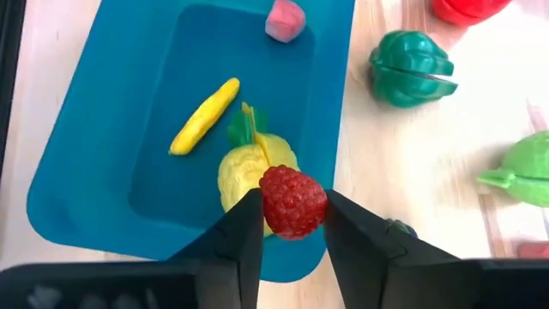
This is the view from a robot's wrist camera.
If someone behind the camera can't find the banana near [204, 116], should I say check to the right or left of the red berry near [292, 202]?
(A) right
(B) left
(B)
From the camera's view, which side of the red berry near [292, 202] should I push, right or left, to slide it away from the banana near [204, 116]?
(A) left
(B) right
(A)
